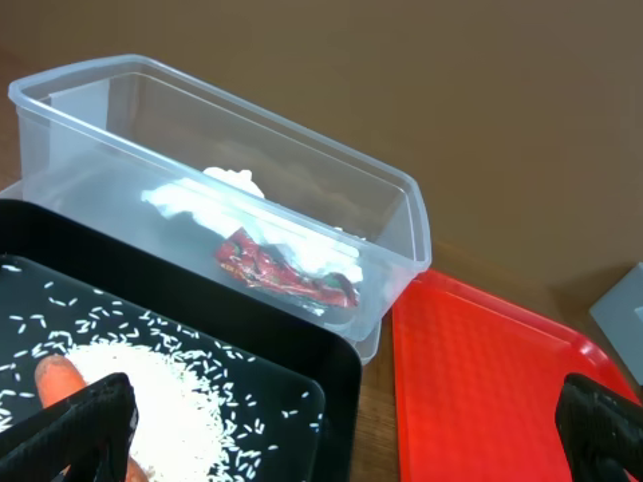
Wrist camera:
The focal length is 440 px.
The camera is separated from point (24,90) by 31 centimeters.
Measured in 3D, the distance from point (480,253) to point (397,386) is 36 centimeters.
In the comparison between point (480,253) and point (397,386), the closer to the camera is point (397,386).
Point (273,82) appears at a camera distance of 57 centimeters.
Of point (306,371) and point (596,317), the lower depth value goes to point (306,371).
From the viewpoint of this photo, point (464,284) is 51 centimeters away.
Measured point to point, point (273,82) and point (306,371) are 39 centimeters apart.
